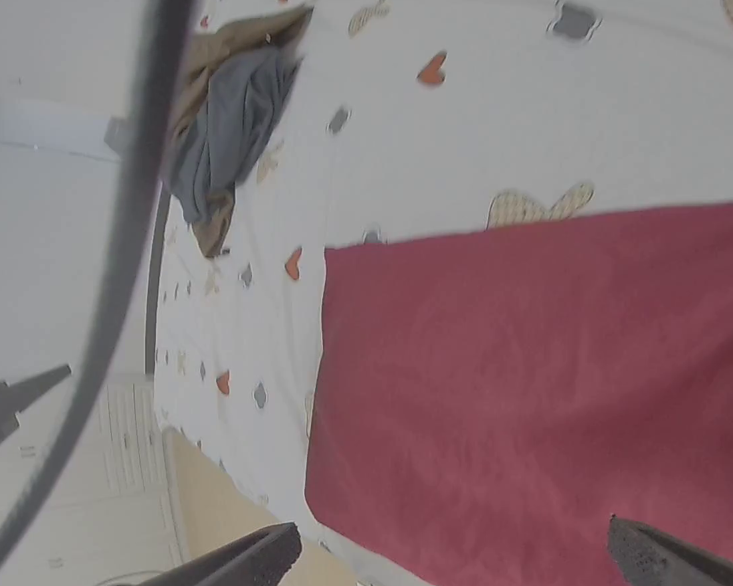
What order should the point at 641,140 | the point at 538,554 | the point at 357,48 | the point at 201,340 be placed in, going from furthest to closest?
1. the point at 201,340
2. the point at 357,48
3. the point at 641,140
4. the point at 538,554

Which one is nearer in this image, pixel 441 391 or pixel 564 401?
pixel 564 401

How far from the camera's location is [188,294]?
808mm

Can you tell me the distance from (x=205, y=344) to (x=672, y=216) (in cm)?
73.7

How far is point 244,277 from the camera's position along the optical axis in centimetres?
56.3

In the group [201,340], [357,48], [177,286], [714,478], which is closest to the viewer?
[714,478]

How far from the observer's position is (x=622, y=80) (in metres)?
0.19

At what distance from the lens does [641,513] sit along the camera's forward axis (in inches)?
4.21

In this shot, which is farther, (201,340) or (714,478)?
(201,340)

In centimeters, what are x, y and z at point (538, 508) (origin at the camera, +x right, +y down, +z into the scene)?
(8.6, 11.1, 14.2)

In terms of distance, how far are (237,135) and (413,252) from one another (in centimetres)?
46.6

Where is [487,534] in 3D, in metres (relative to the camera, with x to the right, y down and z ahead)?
(0.062, 0.133, 0.154)

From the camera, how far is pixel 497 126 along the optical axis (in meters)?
0.26

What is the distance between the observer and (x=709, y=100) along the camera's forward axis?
142 mm

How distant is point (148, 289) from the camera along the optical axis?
2897mm

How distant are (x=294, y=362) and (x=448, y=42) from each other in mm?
389

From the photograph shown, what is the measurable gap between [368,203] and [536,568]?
340 mm

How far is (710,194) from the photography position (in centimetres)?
13.9

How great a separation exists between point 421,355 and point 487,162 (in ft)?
0.54

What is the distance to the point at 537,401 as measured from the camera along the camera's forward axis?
0.15 metres

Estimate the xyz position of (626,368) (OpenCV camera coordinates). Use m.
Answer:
(0.113, 0.030, 0.122)

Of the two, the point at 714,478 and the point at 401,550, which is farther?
the point at 401,550

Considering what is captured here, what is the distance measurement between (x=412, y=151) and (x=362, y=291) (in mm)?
151
